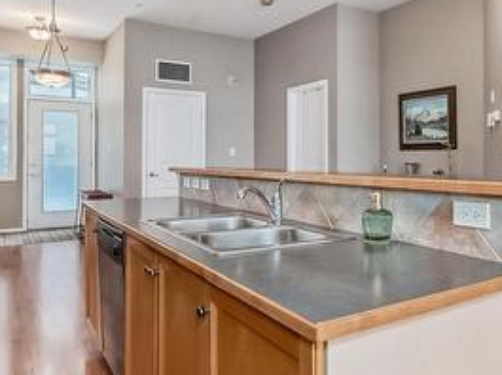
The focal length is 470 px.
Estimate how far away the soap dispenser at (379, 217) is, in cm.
161.1
